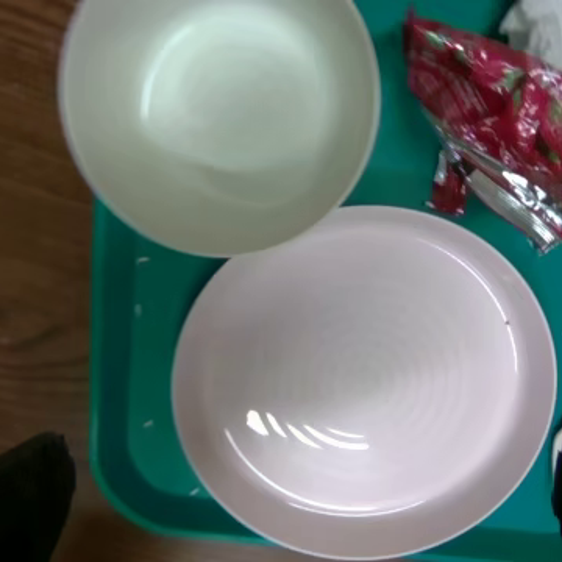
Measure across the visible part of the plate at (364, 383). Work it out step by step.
Real span ≈ 18.7 cm
Edges: (194, 466), (539, 307)
Span in pixels = √((539 − 194)² + (466 − 307)²) = 380 px
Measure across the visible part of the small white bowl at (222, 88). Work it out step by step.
Real span ≈ 11.8 cm
Edges: (64, 128), (377, 128)
Span in pixels = 377 − 64 = 313 px
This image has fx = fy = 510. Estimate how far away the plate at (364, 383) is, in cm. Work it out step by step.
Distance from the camera = focal length × real span / span in pixels = 510 × 18.7 / 380 = 25.1 cm
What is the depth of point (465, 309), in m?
0.255
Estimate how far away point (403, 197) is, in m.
0.244
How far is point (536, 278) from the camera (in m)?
0.253
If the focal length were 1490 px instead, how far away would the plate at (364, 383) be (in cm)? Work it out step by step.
Distance from the camera = focal length × real span / span in pixels = 1490 × 18.7 / 380 = 73.3 cm
